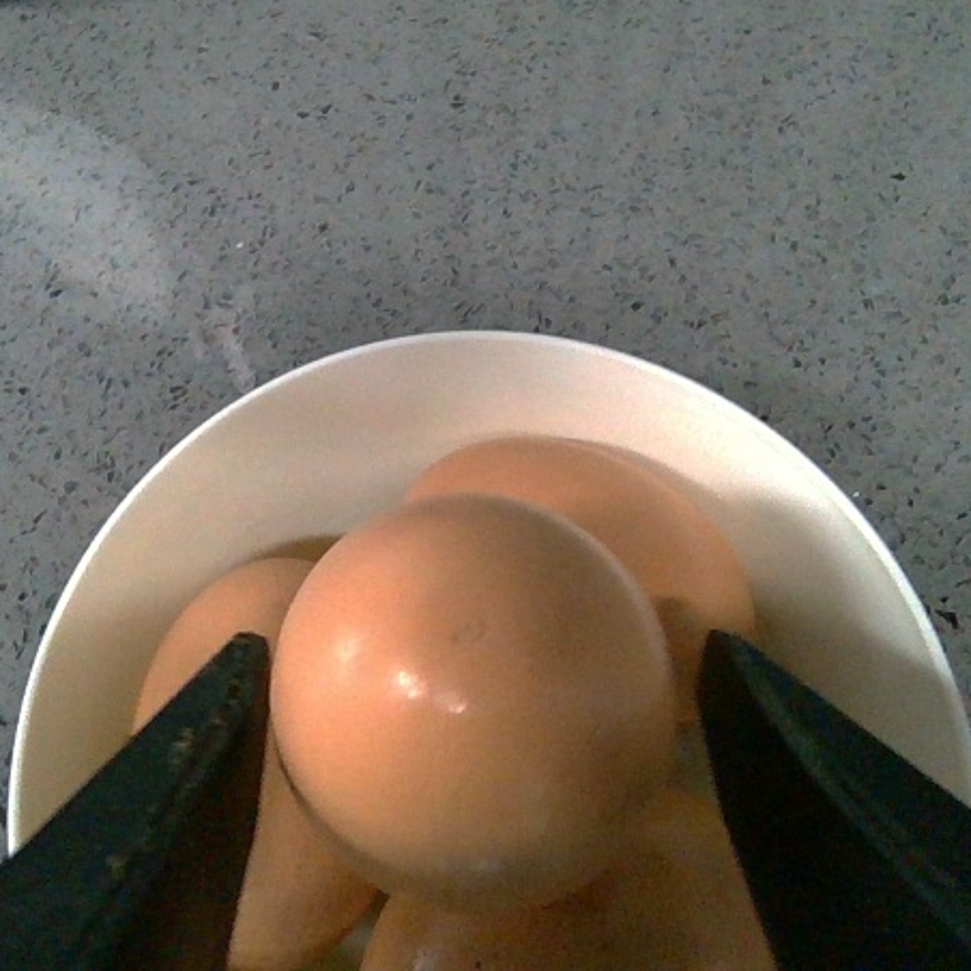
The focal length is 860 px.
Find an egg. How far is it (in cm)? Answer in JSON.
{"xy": [473, 675], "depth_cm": 7.1}
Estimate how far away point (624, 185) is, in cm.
20.3
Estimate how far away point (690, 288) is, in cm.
18.7
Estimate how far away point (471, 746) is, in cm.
7.0
